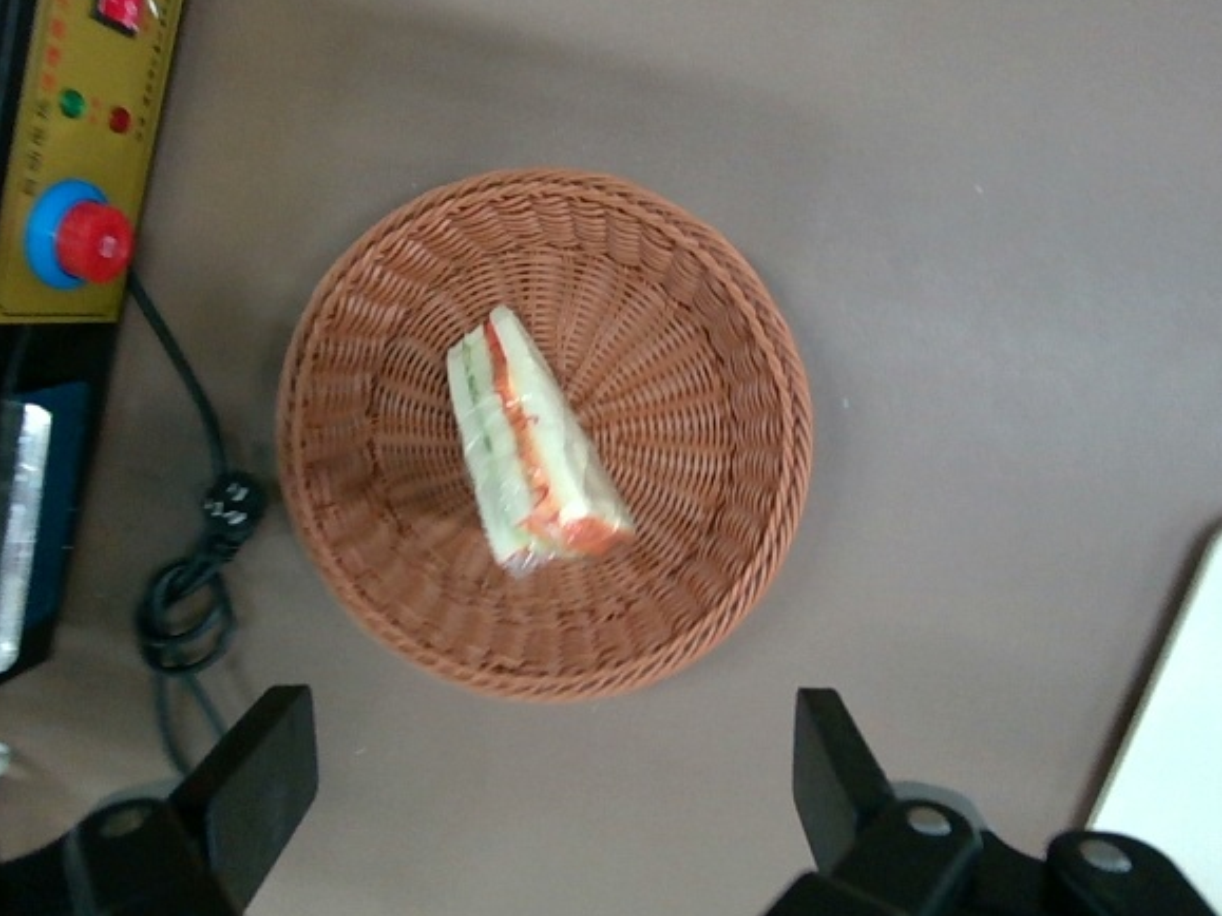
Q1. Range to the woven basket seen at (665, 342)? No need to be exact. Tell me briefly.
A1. That's 47 centimetres.

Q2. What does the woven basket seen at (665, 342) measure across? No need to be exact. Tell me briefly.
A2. Approximately 29 centimetres.

